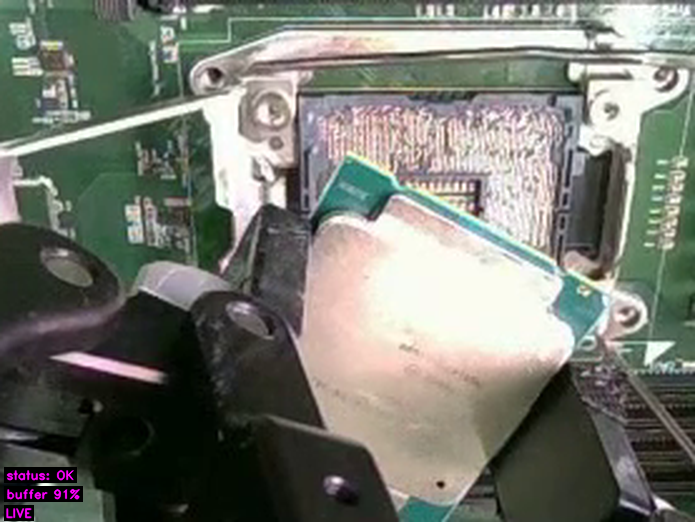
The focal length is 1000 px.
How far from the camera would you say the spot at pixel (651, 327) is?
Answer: 23.8 centimeters or so.
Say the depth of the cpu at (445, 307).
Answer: It's about 14.4 centimeters away.
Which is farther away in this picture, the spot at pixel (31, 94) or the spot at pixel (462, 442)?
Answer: Looks like the spot at pixel (31, 94).
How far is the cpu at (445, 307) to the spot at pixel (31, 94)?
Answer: It comes to 11.4 centimeters.
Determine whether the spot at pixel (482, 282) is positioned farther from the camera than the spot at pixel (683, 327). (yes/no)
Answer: no
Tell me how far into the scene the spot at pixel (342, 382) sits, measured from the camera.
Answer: The camera is 14.7 centimeters from the spot at pixel (342, 382).
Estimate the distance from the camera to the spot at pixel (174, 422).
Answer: Approximately 10.9 centimeters.
